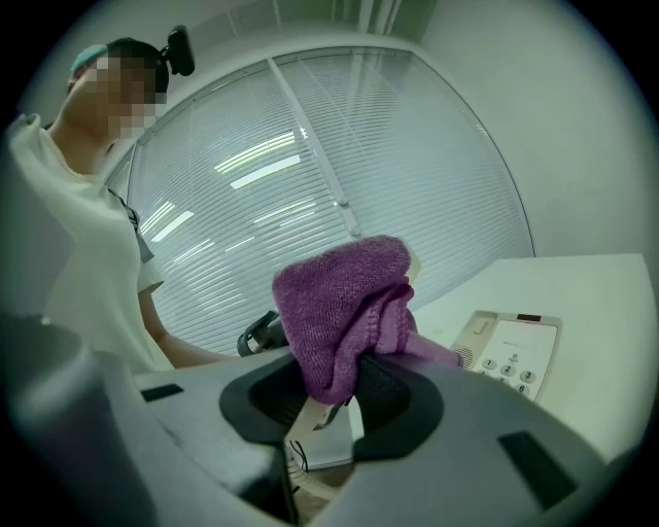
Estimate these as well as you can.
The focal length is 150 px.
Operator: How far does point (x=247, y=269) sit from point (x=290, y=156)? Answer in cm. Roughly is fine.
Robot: My estimate is 44 cm.
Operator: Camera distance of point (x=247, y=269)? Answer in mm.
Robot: Close to 494 mm.
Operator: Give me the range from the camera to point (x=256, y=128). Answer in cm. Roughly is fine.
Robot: It's roughly 50 cm from the lens.
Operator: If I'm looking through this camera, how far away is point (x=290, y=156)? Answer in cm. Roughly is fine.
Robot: That's 51 cm.
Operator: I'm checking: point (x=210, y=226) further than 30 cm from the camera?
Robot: yes
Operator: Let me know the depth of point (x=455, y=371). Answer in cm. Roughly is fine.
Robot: 5 cm or so.
